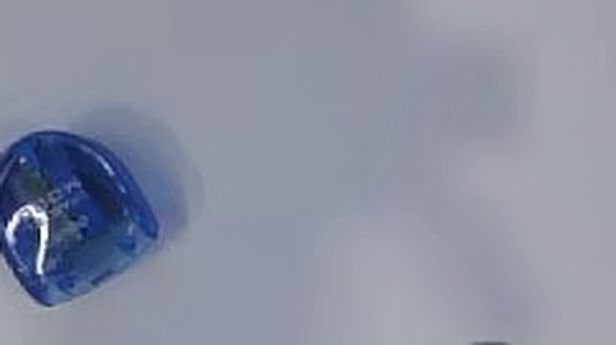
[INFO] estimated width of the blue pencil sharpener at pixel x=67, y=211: 0.036 meters.
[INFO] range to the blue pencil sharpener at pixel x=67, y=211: 0.304 meters.
